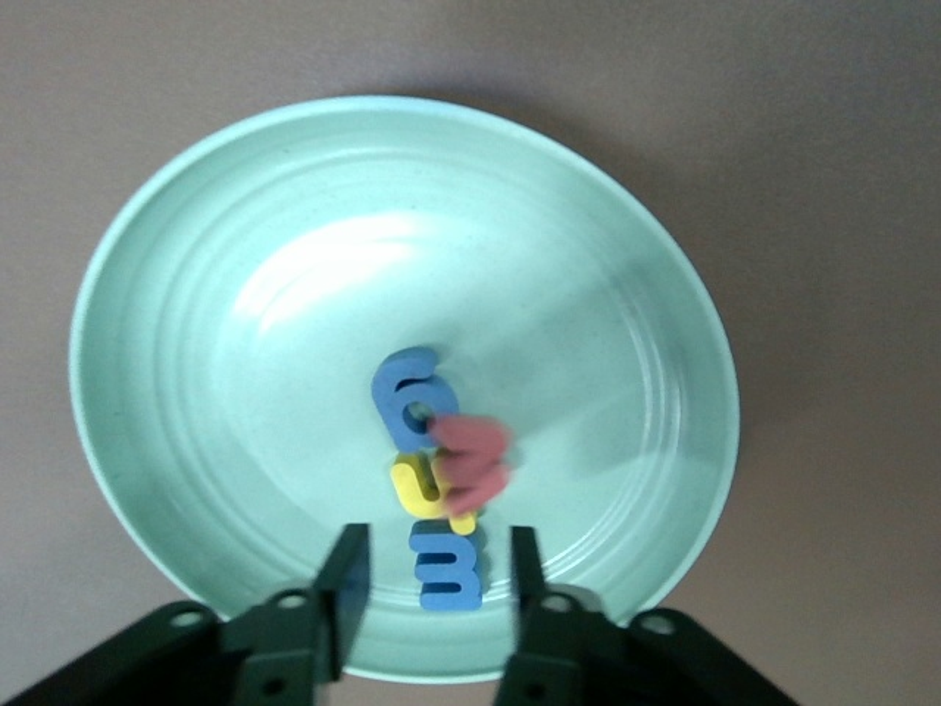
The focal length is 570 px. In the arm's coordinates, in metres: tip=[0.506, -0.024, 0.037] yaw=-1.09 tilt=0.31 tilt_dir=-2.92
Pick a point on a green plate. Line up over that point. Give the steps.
Green plate: pixel (334, 234)
Spot straight below the gripper: (452, 504)
Gap right in the image ≈ -0.033 m
Gap up in the image ≈ 0.090 m
Image right, in the arm's axes = (cos(yaw), sin(yaw)) = (cos(-1.09), sin(-1.09)) = (0.462, -0.887)
Image up, in the arm's axes = (-sin(yaw), cos(yaw)) = (0.887, 0.462)
Move = gap right × image right + gap up × image up = -0.033 × (0.462, -0.887) + 0.090 × (0.887, 0.462) = (0.065, 0.071) m
Goal = tip + move = (0.506, -0.024) + (0.065, 0.071) = (0.571, 0.047) m
Length of the move = √(0.065² + 0.071²) = 0.096 m
Lined up already (within 0.02 m)? 0.096 ≥ 0.02, so no
